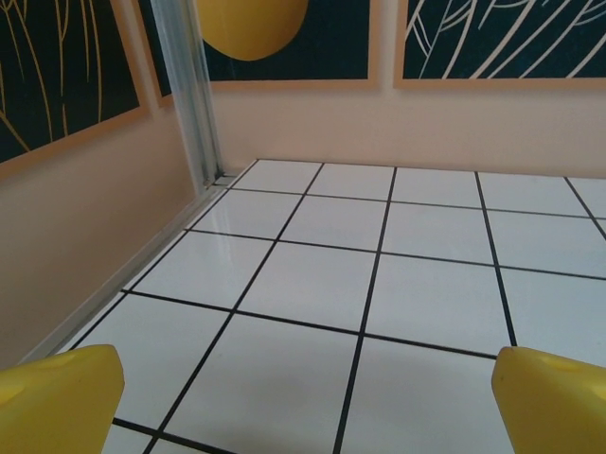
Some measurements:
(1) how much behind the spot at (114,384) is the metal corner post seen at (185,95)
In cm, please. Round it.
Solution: 41 centimetres
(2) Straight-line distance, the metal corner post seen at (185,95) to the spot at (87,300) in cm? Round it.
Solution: 29 centimetres
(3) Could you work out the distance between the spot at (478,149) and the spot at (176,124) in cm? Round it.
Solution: 40 centimetres
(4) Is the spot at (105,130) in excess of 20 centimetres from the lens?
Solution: yes
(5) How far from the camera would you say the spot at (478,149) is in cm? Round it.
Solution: 47 centimetres
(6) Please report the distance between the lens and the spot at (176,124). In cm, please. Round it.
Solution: 51 centimetres
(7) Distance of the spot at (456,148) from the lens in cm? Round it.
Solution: 48 centimetres
